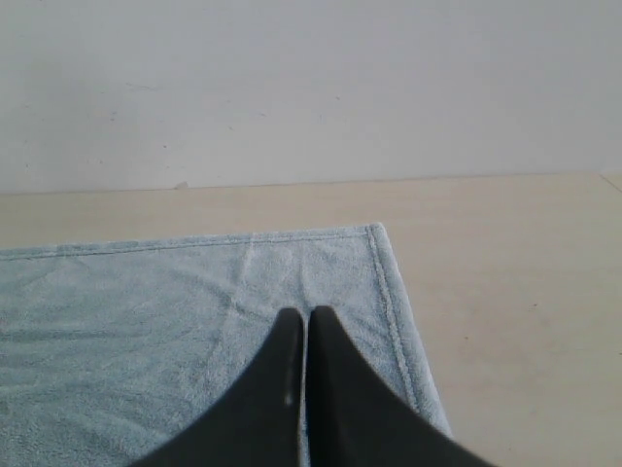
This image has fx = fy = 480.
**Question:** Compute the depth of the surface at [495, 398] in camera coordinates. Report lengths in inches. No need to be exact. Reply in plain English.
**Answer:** The surface at [495, 398] has a depth from the camera of 14 in.

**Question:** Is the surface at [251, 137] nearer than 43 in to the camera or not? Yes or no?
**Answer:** yes

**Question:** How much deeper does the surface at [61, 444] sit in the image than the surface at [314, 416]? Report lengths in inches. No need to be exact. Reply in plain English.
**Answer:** Compared with the surface at [314, 416], the surface at [61, 444] is farther from the lens by 9 in.

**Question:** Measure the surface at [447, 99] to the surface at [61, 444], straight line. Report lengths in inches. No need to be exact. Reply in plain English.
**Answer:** Going straight from the surface at [447, 99] to the surface at [61, 444] covers 22 in.

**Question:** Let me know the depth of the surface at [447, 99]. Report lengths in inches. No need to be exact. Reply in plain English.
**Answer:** In this image, the depth of the surface at [447, 99] is roughly 25 in.

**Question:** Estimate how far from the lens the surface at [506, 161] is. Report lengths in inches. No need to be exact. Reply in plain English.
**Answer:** Seen from the camera, the surface at [506, 161] lies at a depth of 26 in.

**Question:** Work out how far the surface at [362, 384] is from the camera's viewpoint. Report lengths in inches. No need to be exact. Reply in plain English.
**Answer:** Measured from the camera, the surface at [362, 384] is 3 in away.

